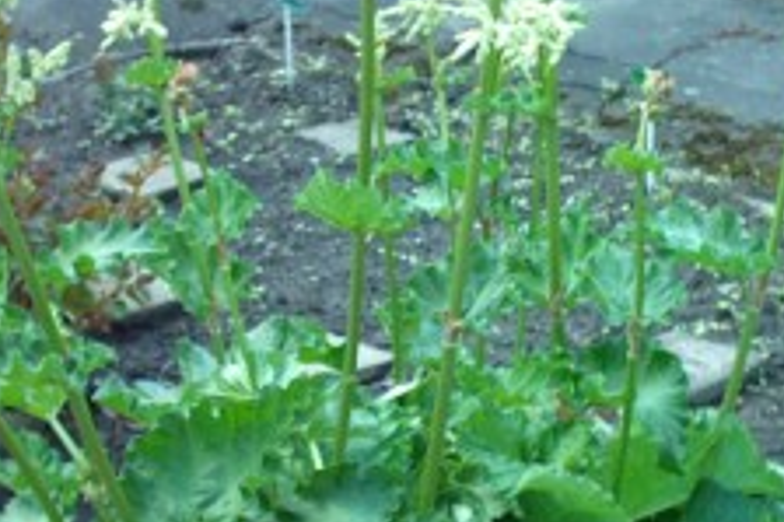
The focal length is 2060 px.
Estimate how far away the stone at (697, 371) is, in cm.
483.2
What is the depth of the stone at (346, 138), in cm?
656.2
